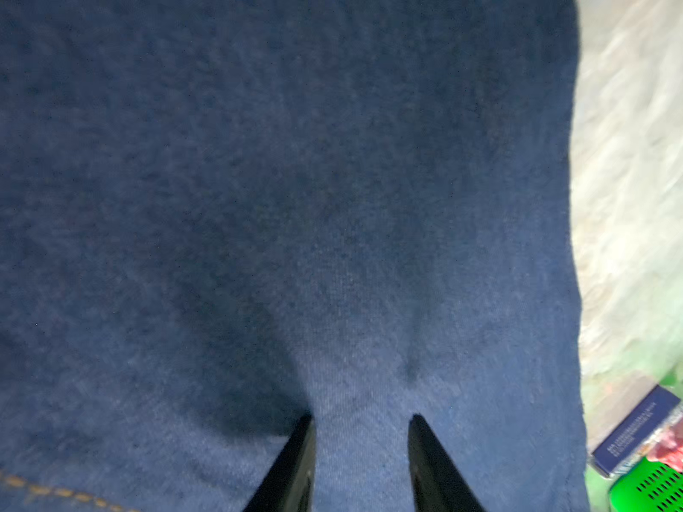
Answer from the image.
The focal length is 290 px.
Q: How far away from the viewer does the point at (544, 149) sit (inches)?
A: 3.1 in
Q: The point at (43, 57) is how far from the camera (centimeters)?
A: 4.4 cm
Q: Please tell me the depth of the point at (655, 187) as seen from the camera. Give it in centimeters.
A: 10.9 cm
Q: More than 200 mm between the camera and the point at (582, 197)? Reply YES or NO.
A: NO
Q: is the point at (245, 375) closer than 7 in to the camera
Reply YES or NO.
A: YES
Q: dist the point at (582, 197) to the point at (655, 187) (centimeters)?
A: 4.5 cm
